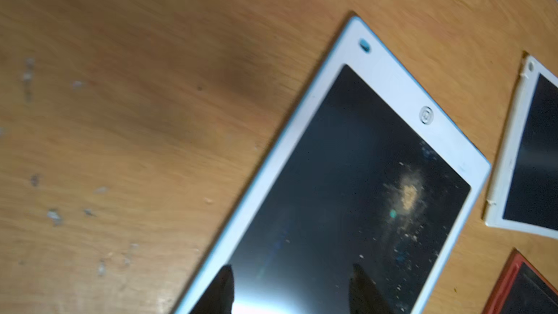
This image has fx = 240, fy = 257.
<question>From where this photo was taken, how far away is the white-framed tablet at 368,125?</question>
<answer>18.2 cm.</answer>
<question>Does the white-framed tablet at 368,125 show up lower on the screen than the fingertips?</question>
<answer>No.</answer>
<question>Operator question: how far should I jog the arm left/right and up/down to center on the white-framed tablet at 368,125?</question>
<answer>Right 6.3 cm and up 1.3 cm.</answer>
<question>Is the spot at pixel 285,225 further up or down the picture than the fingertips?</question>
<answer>Up.</answer>
